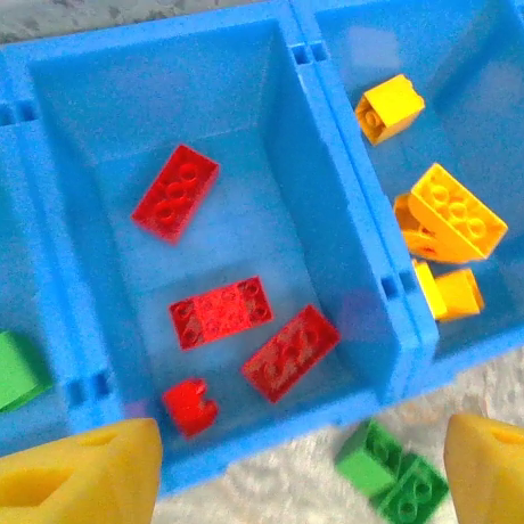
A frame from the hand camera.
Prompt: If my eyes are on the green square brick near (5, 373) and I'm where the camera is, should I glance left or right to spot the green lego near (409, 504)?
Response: Right

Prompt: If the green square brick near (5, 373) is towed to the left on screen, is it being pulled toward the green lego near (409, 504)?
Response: No

